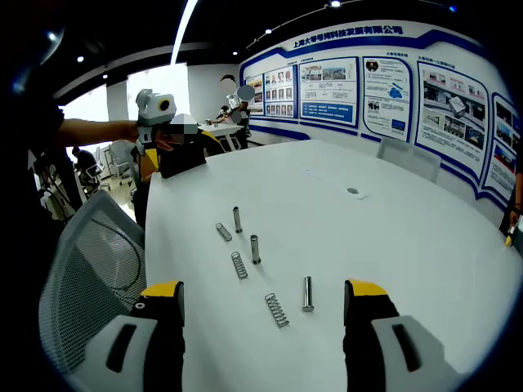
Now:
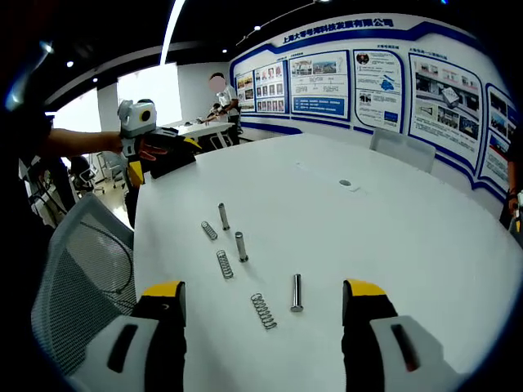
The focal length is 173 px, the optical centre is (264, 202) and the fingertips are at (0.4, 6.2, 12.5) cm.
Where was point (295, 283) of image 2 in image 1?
[306, 285]
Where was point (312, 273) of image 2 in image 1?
[322, 275]
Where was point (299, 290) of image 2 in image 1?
[310, 291]
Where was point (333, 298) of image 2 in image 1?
[338, 299]
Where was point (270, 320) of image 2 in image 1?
[282, 318]
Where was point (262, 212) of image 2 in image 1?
[274, 216]
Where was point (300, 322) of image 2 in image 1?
[311, 321]
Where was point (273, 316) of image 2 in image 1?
[285, 315]
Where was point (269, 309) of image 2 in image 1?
[282, 309]
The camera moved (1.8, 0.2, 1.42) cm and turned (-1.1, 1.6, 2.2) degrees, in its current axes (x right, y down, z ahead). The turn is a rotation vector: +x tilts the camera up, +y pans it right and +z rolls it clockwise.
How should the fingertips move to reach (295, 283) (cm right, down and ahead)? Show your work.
Same point in image 1: (306, 285)
Lens distortion: small
Corrected for the turn = (306, 285) rotated by (1.1, -1.6, -2.2) degrees = (304, 279)
Parallax in x = 304 - 295 = 9 px, too small to triangulate
Depth ≈ 22.8 cm
Right of the camera ≈ 4.5 cm
Down from the camera ≈ 11.9 cm
From the fingertips = (right, down, depth) - fingertips = (4.5, 11.9, 22.8) - (0.4, 6.2, 12.5) = (4.1, 5.7, 10.3) cm
Between the fingers? no
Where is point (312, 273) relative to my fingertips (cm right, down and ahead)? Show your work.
Same point in image 1: (322, 275)
Lens distortion: small
Corrected for the turn = (322, 275) rotated by (1.1, -1.6, -2.2) degrees = (319, 268)
Parallax in x = 319 - 312 = 7 px, too small to triangulate
Depth ≈ 24.6 cm
Right of the camera ≈ 7.5 cm
Down from the camera ≈ 11.1 cm
From the fingertips = (right, down, depth) - fingertips = (7.5, 11.1, 24.6) - (0.4, 6.2, 12.5) = (7.1, 4.9, 12.1) cm
Between the fingers? no
